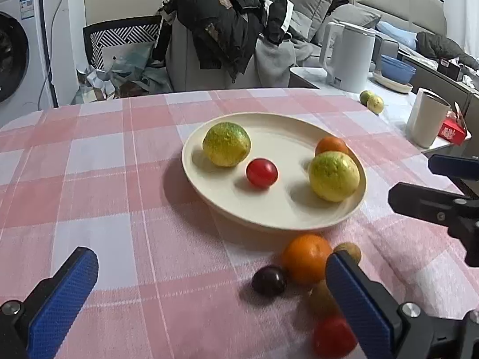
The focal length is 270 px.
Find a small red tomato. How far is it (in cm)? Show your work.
Pixel: (262, 172)
Edge pixels: (250, 161), (272, 184)
Span in pixels = √((272 - 250)² + (184 - 161)²) = 32 px
True span ≈ 3.3 cm
Distance = focal length · true span / span in pixels = 270 · 3.3 / 32 = 27.8 cm
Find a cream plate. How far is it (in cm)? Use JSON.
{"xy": [263, 212], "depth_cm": 25.6}
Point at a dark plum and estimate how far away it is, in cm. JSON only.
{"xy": [268, 281], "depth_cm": 18.5}
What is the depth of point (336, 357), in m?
0.142
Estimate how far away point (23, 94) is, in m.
1.142
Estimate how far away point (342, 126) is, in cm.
40.9
